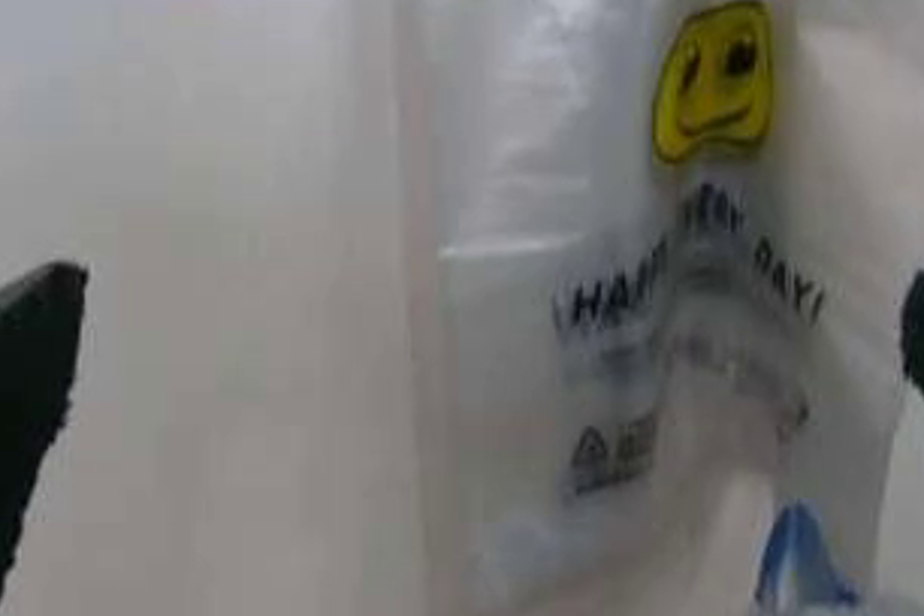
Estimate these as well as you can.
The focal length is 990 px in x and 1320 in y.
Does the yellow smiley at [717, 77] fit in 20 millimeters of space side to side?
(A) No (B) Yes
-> A
